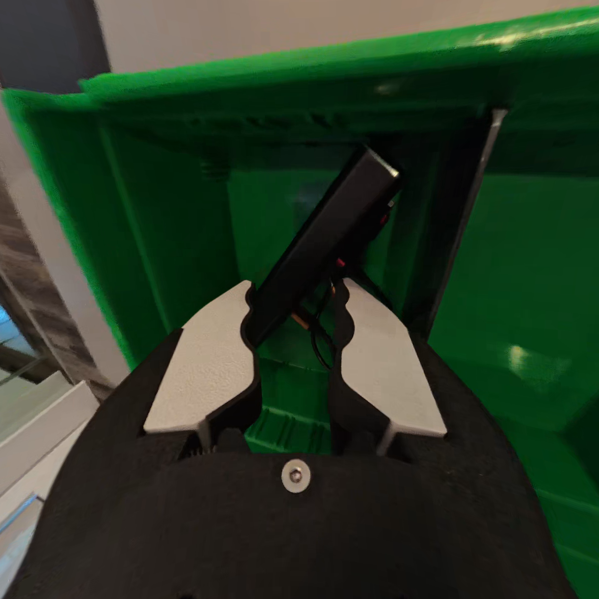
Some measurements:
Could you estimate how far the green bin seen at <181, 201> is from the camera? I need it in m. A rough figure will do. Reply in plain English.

Looking through the camera, the green bin seen at <181, 201> is about 0.14 meters away.

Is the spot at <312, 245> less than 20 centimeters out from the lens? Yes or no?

yes

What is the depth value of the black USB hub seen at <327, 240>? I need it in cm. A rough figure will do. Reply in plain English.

The camera sees the black USB hub seen at <327, 240> at a depth of 12 centimeters.

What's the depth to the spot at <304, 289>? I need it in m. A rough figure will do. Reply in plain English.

The depth of the spot at <304, 289> is 0.14 meters.

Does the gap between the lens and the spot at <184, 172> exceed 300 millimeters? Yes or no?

no

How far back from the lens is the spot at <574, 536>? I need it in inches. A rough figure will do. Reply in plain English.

The z-distance from the camera to the spot at <574, 536> is 6 inches.

